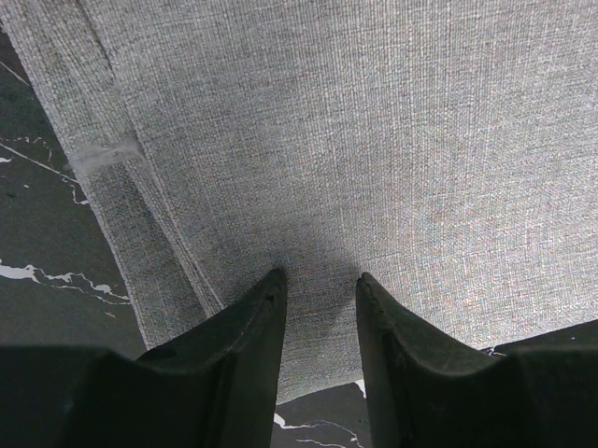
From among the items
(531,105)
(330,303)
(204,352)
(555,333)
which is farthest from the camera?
(555,333)

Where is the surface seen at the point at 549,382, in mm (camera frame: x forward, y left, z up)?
(31, -20, -13)

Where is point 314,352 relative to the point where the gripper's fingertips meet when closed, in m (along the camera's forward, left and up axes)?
(0.007, 0.001, -0.031)

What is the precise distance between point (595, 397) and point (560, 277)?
149 mm

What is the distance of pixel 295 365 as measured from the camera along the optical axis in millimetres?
157

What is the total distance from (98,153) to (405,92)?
8.9 centimetres

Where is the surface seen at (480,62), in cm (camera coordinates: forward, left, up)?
(11.8, -5.5, 4.9)

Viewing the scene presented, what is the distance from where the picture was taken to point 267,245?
0.14m

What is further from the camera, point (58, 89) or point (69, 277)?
point (69, 277)

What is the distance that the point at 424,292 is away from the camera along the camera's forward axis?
153mm

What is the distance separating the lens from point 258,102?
4.53 inches

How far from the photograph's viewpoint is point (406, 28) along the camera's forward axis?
0.362 feet

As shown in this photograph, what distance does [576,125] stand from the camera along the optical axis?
0.430 feet

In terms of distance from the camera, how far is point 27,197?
0.12 meters

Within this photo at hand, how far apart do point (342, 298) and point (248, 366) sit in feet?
0.25

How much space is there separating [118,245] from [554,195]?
151 millimetres

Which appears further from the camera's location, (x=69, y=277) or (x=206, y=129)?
(x=69, y=277)

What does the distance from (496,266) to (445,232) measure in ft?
0.09

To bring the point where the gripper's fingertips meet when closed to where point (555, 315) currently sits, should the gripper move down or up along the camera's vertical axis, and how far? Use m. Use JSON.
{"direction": "down", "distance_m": 0.019}

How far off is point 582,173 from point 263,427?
0.451 feet

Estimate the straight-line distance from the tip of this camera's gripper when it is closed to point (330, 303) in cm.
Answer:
1.1

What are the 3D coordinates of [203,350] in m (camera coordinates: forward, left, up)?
(0.076, 0.018, -0.024)

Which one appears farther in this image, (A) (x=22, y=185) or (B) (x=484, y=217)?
(B) (x=484, y=217)

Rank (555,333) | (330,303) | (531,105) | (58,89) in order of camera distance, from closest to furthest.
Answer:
1. (58,89)
2. (531,105)
3. (330,303)
4. (555,333)

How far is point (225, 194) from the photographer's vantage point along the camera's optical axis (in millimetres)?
127

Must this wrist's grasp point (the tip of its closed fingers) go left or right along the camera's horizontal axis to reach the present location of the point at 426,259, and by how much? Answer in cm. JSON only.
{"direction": "right", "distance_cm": 4.0}

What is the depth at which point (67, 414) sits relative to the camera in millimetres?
32
